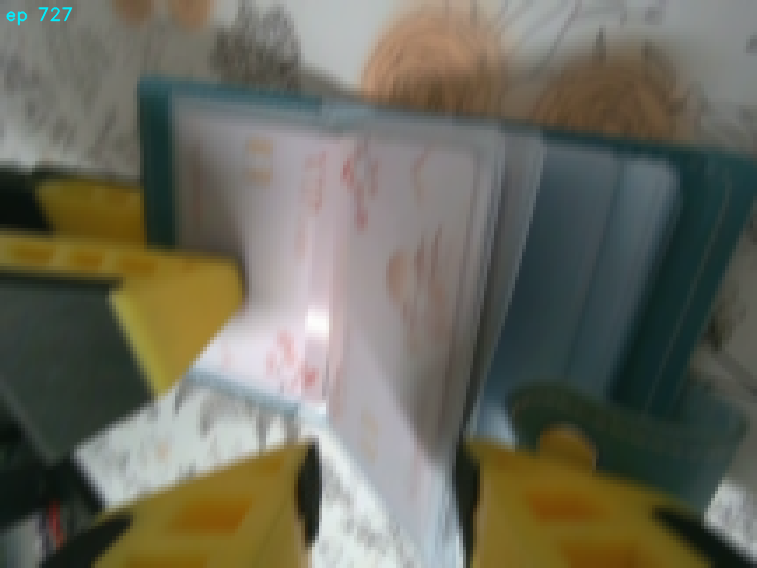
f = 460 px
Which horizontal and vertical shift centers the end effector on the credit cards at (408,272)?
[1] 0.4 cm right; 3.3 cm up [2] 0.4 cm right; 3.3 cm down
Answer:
[1]
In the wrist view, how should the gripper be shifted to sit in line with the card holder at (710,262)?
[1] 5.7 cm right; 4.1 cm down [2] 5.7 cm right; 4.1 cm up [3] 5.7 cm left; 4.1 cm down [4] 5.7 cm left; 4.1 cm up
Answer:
[2]
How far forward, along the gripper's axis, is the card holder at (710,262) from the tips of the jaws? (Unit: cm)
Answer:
0.6 cm
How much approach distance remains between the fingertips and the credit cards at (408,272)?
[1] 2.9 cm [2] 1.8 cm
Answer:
[2]
